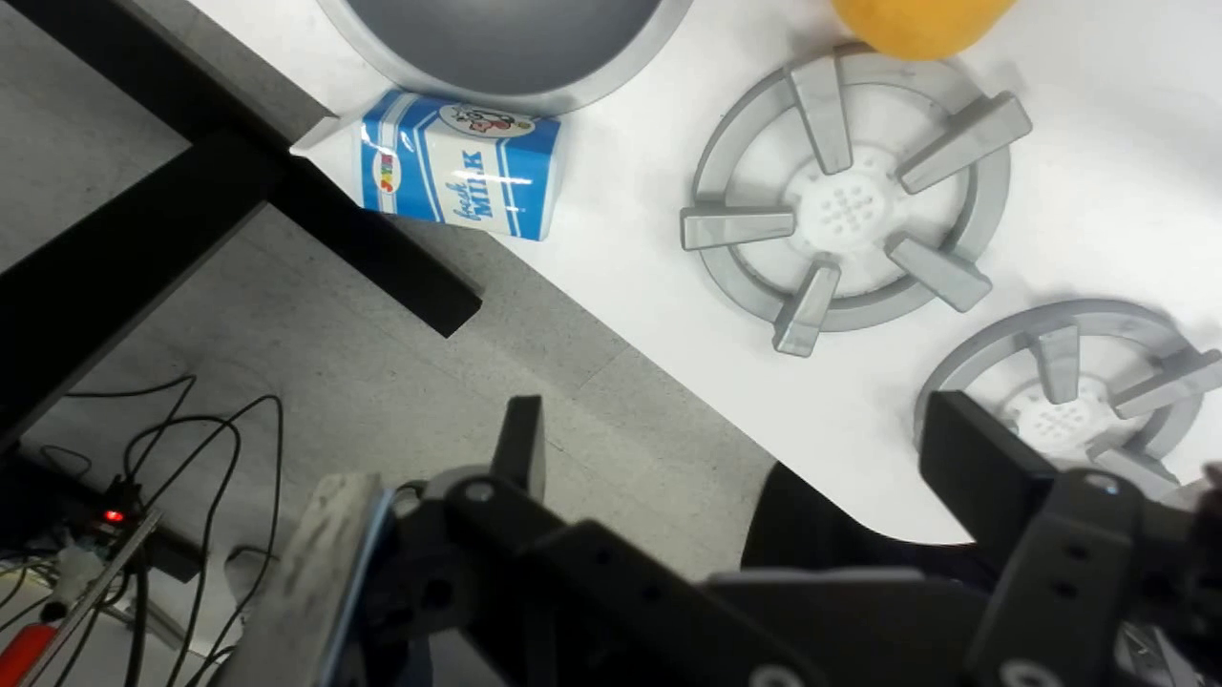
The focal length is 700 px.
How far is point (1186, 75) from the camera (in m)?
0.273
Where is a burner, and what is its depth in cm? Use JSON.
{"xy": [833, 246], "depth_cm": 31.4}
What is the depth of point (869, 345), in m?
0.355
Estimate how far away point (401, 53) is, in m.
0.289
